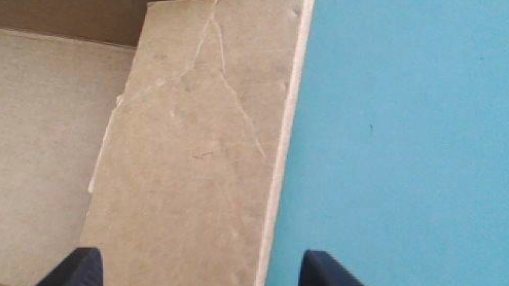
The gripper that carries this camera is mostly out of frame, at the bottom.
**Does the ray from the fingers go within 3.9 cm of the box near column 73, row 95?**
No.

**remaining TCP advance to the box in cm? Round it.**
24 cm.

